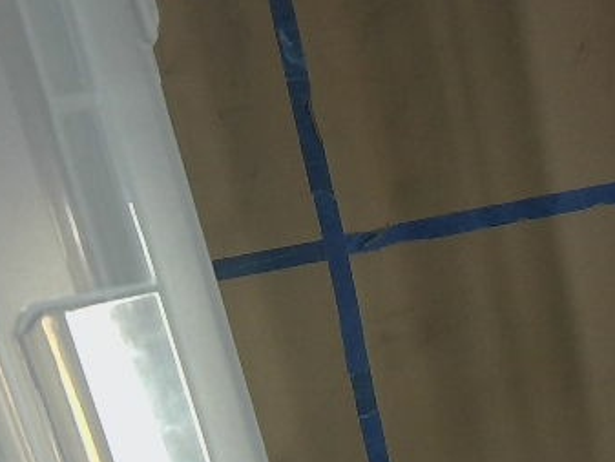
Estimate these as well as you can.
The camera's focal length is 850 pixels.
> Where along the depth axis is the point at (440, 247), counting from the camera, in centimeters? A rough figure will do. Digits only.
39
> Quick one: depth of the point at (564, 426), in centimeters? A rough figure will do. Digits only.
40
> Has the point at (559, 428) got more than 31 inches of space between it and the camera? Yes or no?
no
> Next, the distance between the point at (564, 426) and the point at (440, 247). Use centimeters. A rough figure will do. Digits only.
11
